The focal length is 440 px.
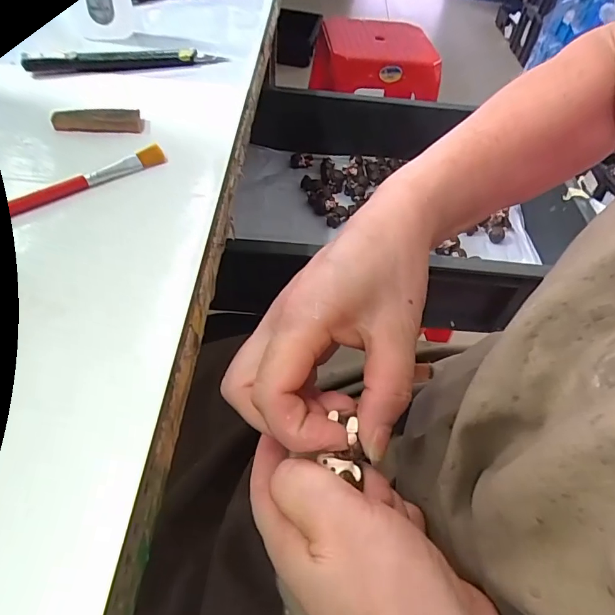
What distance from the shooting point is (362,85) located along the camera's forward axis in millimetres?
1160

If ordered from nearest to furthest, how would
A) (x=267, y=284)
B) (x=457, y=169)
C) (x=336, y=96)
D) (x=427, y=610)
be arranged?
(x=427, y=610) → (x=457, y=169) → (x=267, y=284) → (x=336, y=96)

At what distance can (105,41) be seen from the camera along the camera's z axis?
0.354 metres

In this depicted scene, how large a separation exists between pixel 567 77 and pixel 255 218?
461 millimetres

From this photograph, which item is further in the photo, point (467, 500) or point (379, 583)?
point (467, 500)

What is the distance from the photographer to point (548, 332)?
165 millimetres

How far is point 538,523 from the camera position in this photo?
14.4 centimetres

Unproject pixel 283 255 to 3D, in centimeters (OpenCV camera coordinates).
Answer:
(-2.6, -5.7, 48.3)

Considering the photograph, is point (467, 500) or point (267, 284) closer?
point (467, 500)

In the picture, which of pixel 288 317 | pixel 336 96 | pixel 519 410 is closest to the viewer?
pixel 519 410

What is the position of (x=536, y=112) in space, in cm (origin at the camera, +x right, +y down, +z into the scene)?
(13.0, -11.1, 25.0)

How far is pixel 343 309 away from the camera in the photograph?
7.48 inches

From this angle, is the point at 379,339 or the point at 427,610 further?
the point at 379,339

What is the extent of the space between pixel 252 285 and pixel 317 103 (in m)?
0.395

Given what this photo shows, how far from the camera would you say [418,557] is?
0.149 m

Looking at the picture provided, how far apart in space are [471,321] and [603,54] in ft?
1.151

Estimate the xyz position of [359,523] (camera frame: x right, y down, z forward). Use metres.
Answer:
(0.019, 0.078, 0.158)

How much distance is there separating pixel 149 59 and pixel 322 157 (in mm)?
478

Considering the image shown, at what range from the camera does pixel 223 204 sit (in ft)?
0.814

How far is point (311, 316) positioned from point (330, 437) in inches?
2.01

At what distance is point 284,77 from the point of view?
1.853 meters

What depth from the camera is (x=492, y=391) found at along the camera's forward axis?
0.560ft

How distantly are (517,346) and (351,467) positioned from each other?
85 millimetres
